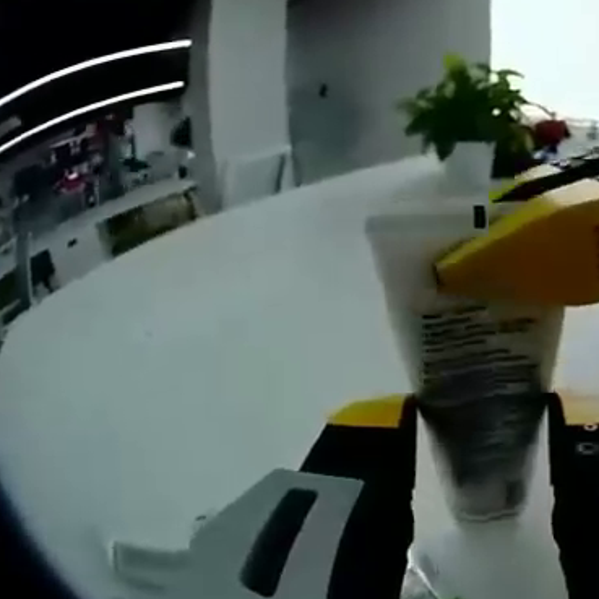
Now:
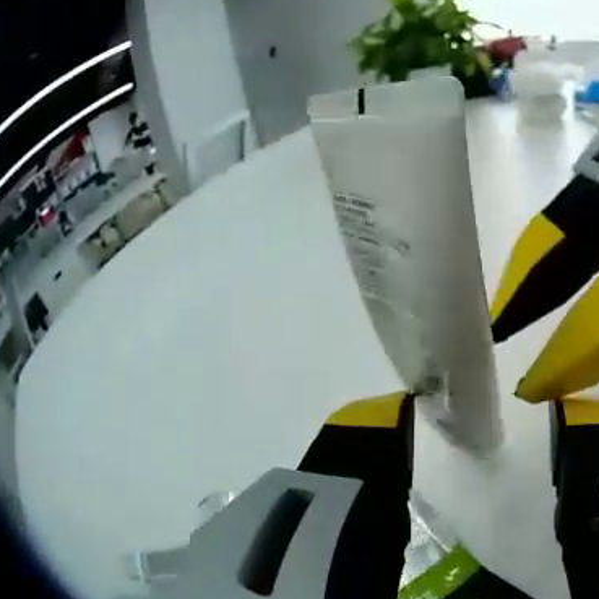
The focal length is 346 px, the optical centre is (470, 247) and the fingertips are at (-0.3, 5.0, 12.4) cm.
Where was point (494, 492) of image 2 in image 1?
[499, 553]
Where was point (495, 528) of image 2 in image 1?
[497, 585]
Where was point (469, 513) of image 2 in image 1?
[471, 572]
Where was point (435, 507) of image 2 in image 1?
[437, 565]
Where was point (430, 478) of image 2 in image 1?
[437, 536]
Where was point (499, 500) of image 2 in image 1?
[504, 560]
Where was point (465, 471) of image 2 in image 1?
[470, 534]
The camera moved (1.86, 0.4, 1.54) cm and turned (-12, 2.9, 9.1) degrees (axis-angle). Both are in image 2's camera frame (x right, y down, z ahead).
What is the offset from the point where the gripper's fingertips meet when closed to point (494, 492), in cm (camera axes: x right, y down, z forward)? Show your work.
Match in image 1: (499, 553)
Lens distortion: too large to triangulate
Estimated depth ~ 15.0 cm
Right of the camera ~ 1.3 cm
Down from the camera ~ 13.1 cm
From the fingertips = (right, down, depth) - fingertips = (1.3, 13.1, 15.0) - (-0.3, 5.0, 12.4) = (1.6, 8.1, 2.6) cm
Between the fingers? no
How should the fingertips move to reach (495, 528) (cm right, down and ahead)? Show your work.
Match in image 1: (497, 585)
Lens distortion: too large to triangulate
Estimated depth ~ 13.2 cm
Right of the camera ~ 1.3 cm
Down from the camera ~ 14.3 cm
From the fingertips = (right, down, depth) - fingertips = (1.3, 14.3, 13.2) - (-0.3, 5.0, 12.4) = (1.6, 9.3, 0.8) cm
Between the fingers? no
